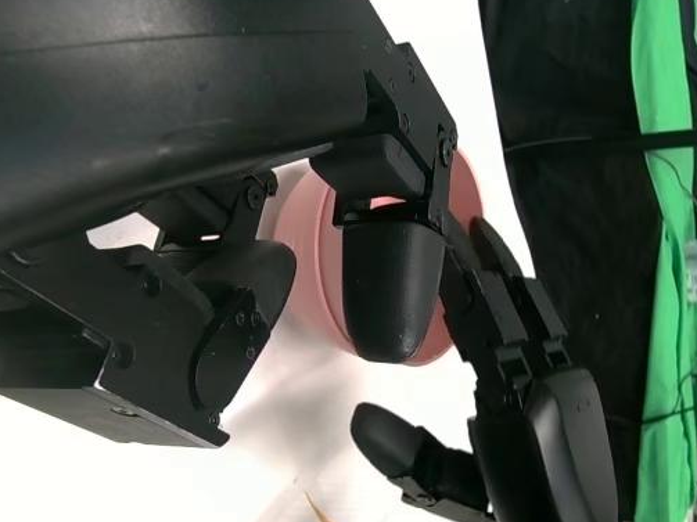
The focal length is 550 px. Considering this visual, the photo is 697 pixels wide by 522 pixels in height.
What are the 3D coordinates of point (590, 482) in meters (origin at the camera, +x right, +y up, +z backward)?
(0.110, -0.101, -0.242)

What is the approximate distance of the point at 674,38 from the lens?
2.439ft

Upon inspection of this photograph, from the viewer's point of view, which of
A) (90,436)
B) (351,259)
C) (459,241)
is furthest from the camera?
(459,241)

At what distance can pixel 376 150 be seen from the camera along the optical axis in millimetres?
118

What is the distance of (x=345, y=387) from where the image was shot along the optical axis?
363 millimetres

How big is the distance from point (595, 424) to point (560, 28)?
0.706 m

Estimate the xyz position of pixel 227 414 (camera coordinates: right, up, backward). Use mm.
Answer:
(-62, -80, -287)

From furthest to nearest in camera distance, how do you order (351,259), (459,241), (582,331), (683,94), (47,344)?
(582,331) → (683,94) → (459,241) → (351,259) → (47,344)

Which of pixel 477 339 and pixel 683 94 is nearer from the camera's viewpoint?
pixel 477 339

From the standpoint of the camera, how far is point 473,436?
245mm

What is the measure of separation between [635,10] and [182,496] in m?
0.791

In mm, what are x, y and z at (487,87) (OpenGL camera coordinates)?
(137, 171, -538)

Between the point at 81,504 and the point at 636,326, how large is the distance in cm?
84.7

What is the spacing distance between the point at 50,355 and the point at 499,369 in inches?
7.38

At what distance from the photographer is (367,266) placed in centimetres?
13.3

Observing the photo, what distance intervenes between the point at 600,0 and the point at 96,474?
82.4cm

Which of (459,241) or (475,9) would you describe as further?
(475,9)

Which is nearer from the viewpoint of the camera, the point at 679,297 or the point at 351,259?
the point at 351,259

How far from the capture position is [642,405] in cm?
89.2

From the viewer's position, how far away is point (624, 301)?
0.850 metres

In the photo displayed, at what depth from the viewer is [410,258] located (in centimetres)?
12.9

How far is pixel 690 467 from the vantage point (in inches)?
40.04

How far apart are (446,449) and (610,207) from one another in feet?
2.200
